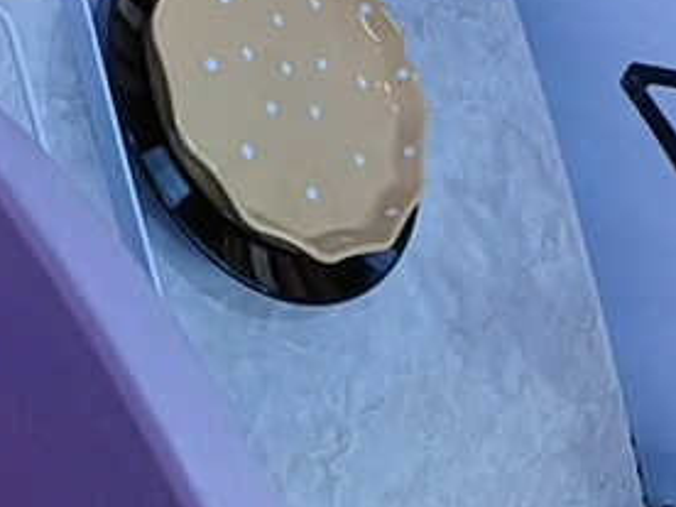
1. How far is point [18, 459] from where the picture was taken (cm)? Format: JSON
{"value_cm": 11.6}
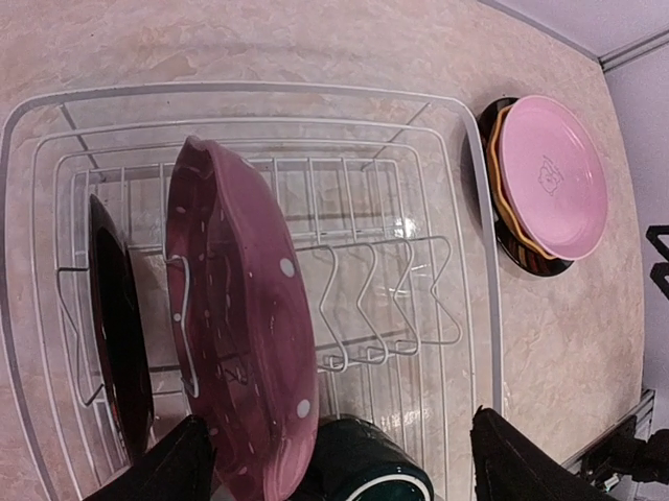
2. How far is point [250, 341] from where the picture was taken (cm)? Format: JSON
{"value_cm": 10.1}
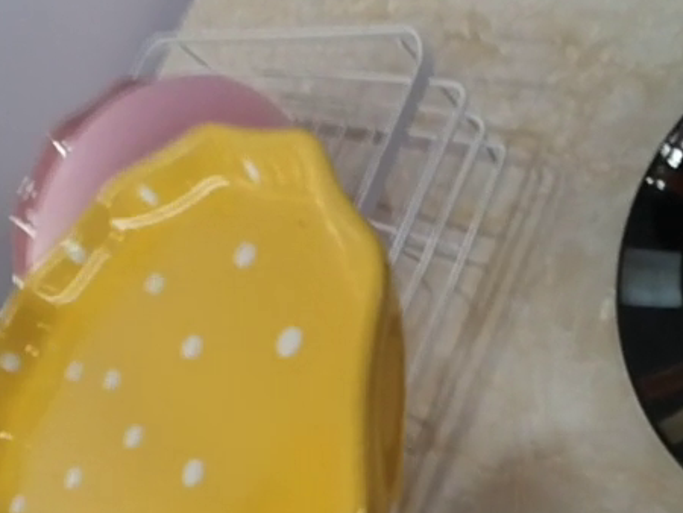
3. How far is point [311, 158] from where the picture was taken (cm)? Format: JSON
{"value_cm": 17.8}
